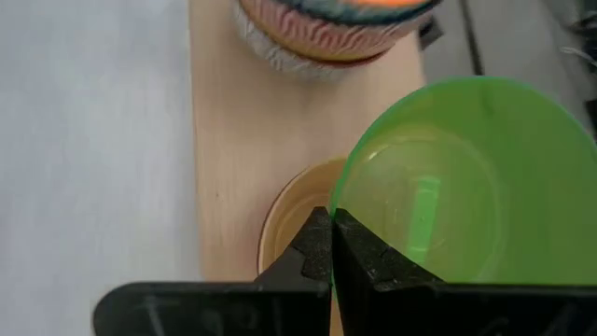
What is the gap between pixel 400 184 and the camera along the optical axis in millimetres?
142

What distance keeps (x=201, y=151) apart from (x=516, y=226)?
0.186 meters

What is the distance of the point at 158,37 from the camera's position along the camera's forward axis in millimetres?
348

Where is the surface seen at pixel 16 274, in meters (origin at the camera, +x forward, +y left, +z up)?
(0.273, 0.261, -0.096)

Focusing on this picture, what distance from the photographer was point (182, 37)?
1.174 feet

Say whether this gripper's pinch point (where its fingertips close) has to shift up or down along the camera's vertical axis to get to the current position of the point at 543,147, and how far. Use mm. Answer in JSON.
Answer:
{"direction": "up", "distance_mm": 29}

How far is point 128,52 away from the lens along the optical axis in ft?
1.097

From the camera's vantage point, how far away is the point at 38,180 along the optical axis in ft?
0.950

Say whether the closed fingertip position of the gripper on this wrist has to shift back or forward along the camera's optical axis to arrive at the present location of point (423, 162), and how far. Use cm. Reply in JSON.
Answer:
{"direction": "forward", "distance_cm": 3.5}

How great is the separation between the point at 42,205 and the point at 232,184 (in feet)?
0.730

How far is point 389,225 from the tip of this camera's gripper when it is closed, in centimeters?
4.4

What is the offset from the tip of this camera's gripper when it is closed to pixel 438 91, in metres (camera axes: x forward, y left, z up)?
(0.020, -0.049, 0.052)

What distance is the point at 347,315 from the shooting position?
79mm

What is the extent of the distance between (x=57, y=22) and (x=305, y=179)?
327 millimetres

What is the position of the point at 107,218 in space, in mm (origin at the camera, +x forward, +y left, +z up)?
(304, 197, -50)

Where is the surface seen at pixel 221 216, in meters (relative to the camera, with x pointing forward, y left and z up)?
(0.198, 0.053, -0.031)

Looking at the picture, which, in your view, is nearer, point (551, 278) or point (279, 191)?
point (551, 278)

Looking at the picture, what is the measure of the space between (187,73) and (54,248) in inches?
8.87

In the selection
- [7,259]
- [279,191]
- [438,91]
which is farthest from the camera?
[7,259]

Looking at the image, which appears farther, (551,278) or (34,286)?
(34,286)

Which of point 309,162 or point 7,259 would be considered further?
point 7,259

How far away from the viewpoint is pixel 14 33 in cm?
30.1

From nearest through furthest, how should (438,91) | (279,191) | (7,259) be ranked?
(438,91) < (279,191) < (7,259)

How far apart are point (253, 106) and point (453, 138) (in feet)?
0.430

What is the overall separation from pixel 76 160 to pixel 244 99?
0.696ft

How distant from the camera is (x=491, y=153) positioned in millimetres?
147

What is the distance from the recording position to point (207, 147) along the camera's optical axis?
0.660ft
